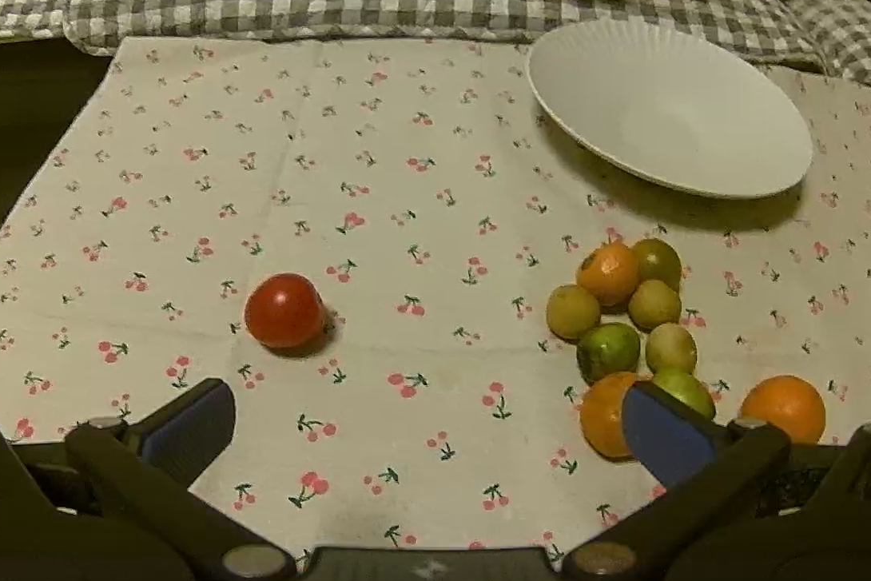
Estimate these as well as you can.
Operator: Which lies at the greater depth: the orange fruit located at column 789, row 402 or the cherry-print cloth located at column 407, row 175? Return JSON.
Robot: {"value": "cherry-print cloth"}
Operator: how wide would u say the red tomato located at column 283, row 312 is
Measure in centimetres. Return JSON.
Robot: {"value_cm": 3.8}
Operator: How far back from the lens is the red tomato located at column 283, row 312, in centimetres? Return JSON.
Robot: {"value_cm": 26.9}
